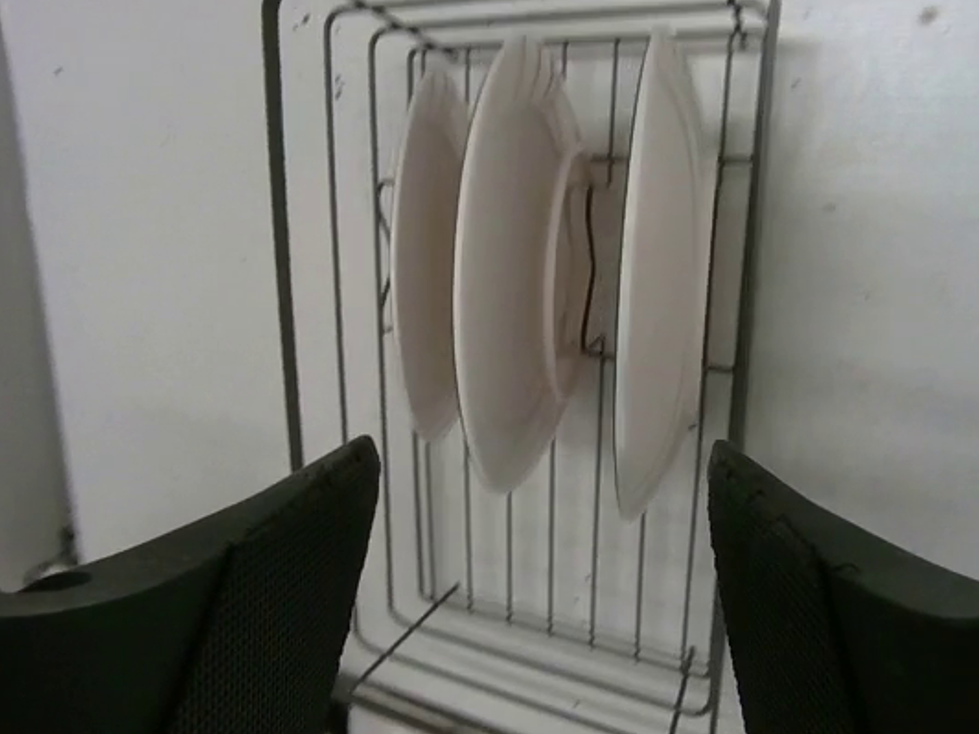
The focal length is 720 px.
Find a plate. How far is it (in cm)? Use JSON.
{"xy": [670, 173], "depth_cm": 23.2}
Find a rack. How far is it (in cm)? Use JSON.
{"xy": [530, 585], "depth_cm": 50.0}
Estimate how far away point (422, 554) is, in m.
0.534
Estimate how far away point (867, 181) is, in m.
0.361
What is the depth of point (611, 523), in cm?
46.3
